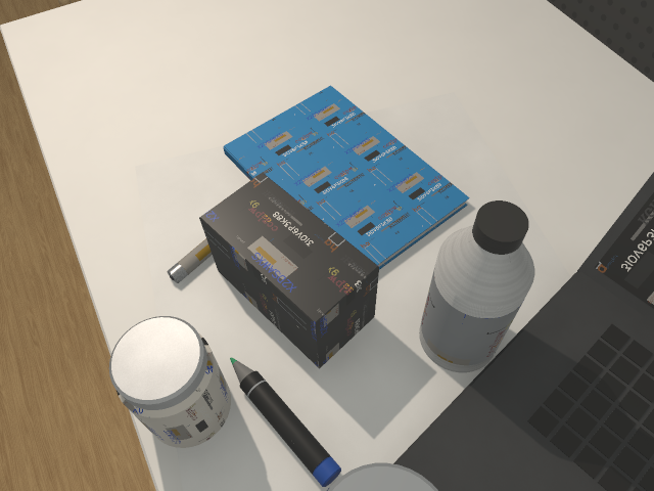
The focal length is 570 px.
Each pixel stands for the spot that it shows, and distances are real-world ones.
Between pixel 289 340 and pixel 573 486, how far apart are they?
0.748ft

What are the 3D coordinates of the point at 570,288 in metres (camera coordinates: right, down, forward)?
(0.200, 0.036, 0.468)

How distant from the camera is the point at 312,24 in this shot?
2.294 feet

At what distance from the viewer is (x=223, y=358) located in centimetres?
45.5

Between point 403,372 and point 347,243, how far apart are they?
113 millimetres

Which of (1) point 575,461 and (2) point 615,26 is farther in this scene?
(2) point 615,26

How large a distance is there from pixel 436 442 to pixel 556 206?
0.850ft

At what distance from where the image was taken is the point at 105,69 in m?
0.661

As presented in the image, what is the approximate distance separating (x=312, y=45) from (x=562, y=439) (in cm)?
49.9

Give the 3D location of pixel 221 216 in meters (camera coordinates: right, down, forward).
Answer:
(-0.081, -0.022, 0.433)

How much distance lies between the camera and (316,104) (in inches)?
23.59

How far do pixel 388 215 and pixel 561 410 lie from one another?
21.3 centimetres

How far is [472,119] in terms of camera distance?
600 mm

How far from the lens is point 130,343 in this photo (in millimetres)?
359

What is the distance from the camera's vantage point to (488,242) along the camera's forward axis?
0.328m

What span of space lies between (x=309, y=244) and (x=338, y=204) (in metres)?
0.117

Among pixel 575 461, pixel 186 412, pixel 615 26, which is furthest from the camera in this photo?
pixel 615 26

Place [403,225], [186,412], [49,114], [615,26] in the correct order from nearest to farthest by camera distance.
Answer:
[186,412] < [403,225] < [49,114] < [615,26]

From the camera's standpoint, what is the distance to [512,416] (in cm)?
41.1

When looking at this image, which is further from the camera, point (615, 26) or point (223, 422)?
point (615, 26)

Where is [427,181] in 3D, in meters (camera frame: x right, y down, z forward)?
(0.095, -0.060, 0.537)

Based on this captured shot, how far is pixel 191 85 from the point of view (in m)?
0.642
